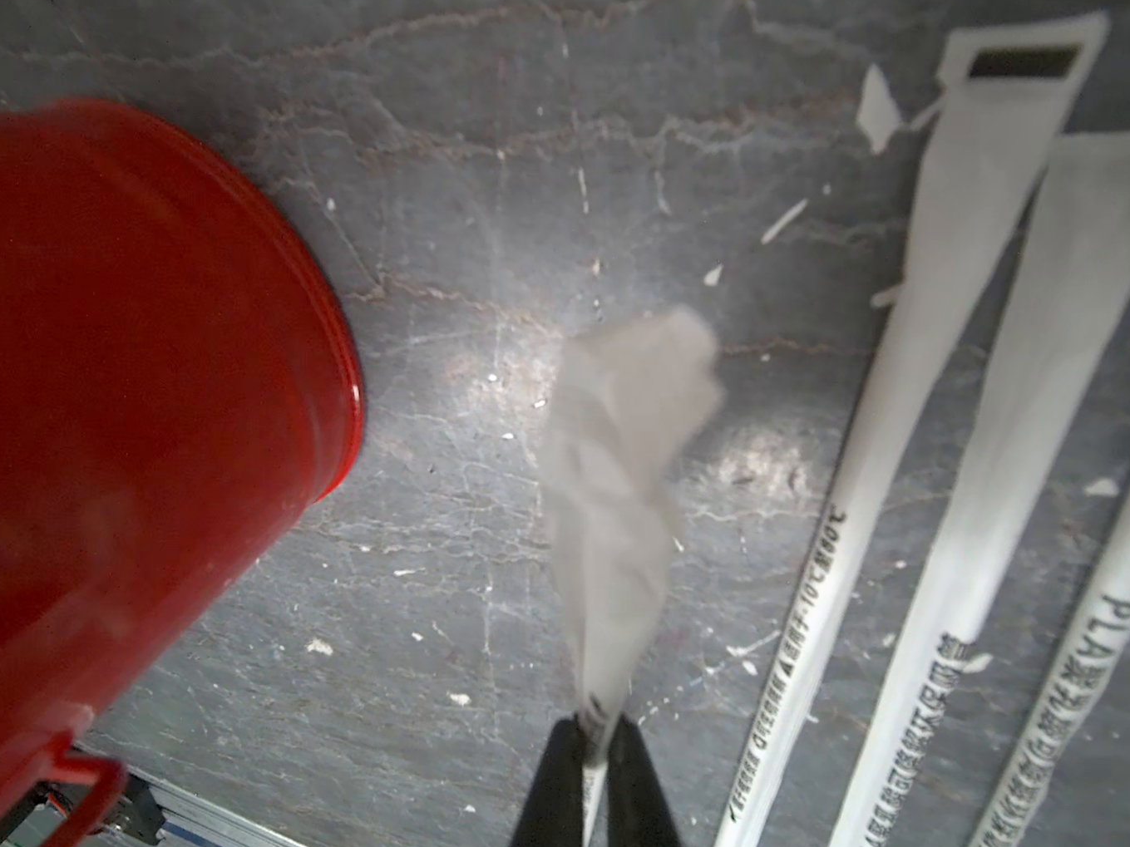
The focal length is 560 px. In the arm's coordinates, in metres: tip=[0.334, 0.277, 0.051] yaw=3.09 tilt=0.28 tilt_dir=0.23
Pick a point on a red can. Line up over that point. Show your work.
Red can: pixel (102, 409)
Going straight down, the gripper lands at: (649, 579)
Offset right in the image ≈ -0.073 m
Offset up in the image ≈ 0.052 m
Image right, in the arm's axes = (cos(yaw), sin(yaw)) = (cos(3.09), sin(3.09)) = (-0.999, 0.052)
Image up, in the arm's axes = (-sin(yaw), cos(yaw)) = (-0.052, -0.999)
Move = offset right · image right + offset up · image up = -0.073 · (-0.999, 0.052) + 0.052 · (-0.052, -0.999) = (0.070, -0.056) m
Target = tip + move = (0.334, 0.277) + (0.070, -0.056) = (0.404, 0.221) m
Length of the move = √(0.070² + (-0.056)²) = 0.090 m
Already lined up (within 0.02 m)? 0.090 ≥ 0.02, so no
